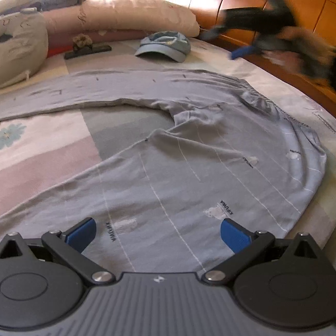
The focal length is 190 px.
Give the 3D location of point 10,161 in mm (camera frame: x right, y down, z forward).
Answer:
(-210, -11, 195)

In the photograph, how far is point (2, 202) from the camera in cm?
15.3

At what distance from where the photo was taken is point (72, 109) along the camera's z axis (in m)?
0.283

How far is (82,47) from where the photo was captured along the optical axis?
50.3cm

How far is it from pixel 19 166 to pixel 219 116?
30.4cm

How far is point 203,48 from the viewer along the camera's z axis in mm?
709

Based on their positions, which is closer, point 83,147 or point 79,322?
point 79,322

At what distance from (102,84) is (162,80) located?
12.5 centimetres

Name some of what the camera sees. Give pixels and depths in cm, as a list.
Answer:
- bed (31, 165): 19.5 cm

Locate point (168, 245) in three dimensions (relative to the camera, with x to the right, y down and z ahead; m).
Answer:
(0.001, 0.066, 0.155)

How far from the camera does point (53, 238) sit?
80 mm

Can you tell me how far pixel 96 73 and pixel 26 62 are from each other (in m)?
0.229

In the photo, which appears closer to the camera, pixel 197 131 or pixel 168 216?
pixel 168 216

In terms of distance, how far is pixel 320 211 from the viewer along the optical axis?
0.200 meters

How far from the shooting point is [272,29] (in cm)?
22.4

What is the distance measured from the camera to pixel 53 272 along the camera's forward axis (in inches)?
2.10

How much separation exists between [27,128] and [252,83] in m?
0.545

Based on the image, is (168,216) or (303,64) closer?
(168,216)
